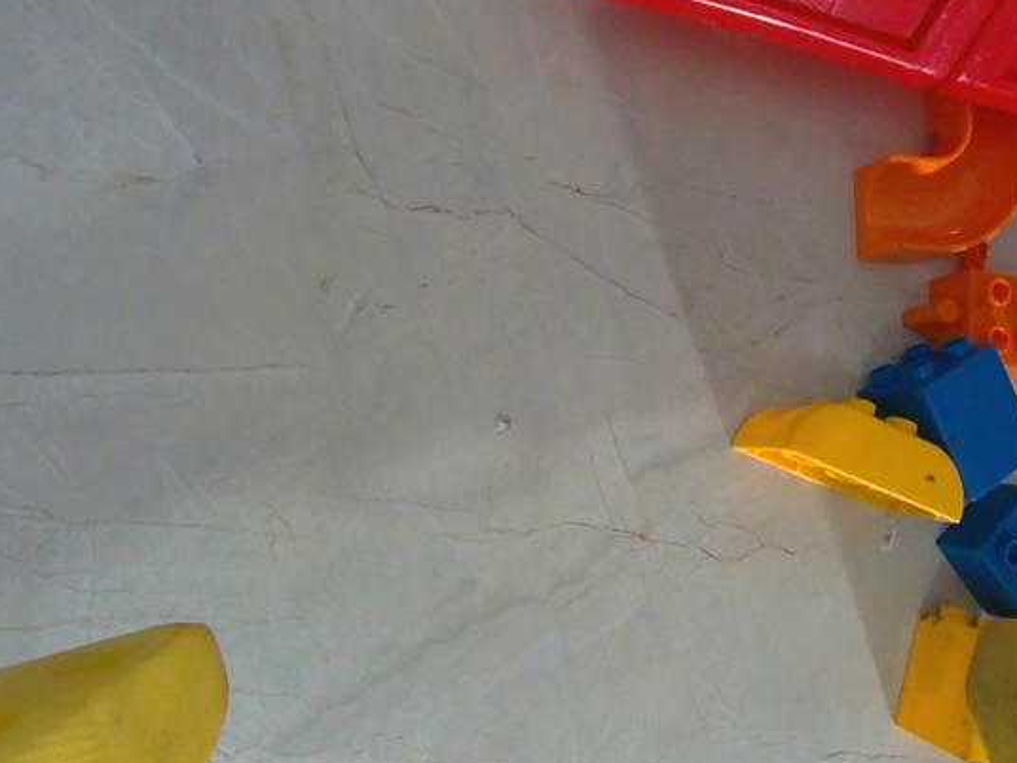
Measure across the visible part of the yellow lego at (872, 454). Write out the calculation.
Real size ≈ 6.1 cm
Edge pixels: (766, 411), (962, 490)
Apparent size = sqrt((962 - 766)^2 + (490 - 411)^2) = 211 px
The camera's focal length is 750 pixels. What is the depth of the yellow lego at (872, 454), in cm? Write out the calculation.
Depth = focal length * real size / apparent size = 750 * 6.1 / 211 = 21.7 cm
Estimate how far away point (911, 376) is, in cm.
22.7
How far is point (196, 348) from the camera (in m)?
0.188
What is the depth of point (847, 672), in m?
0.240
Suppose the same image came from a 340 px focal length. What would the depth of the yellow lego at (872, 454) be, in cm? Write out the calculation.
Depth = focal length * real size / apparent size = 340 * 6.1 / 211 = 9.8 cm
